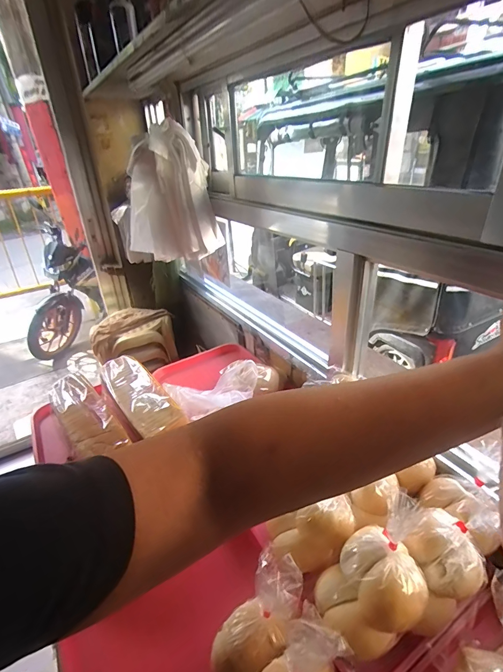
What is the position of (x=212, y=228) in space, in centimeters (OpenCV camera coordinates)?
(-12.0, -33.2, 104.4)

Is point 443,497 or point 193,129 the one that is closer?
point 443,497

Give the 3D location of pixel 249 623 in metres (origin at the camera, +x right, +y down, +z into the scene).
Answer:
(-0.002, 0.359, 0.422)

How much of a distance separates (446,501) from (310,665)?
287 millimetres

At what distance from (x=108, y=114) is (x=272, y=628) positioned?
1.545m

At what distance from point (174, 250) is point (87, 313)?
77.53 inches

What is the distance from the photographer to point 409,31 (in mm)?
473

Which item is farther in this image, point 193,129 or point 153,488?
point 193,129

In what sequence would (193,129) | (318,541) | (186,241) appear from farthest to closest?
(193,129) > (186,241) > (318,541)

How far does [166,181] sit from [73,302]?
6.123 feet

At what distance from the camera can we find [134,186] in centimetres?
93.9

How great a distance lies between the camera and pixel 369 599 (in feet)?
1.295

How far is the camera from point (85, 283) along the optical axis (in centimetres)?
250.6

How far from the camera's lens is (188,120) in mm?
1102

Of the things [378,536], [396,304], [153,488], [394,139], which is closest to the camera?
[153,488]

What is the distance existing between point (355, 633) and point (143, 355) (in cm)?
110.5

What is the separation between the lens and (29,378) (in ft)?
8.068

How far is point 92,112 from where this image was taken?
47.46 inches

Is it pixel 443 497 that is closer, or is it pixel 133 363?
pixel 443 497

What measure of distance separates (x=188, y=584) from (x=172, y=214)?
2.924 ft

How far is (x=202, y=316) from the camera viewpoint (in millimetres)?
1384

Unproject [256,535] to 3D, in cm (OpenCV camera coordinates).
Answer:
(0.7, 31.7, 53.7)

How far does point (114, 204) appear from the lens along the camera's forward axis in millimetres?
1444
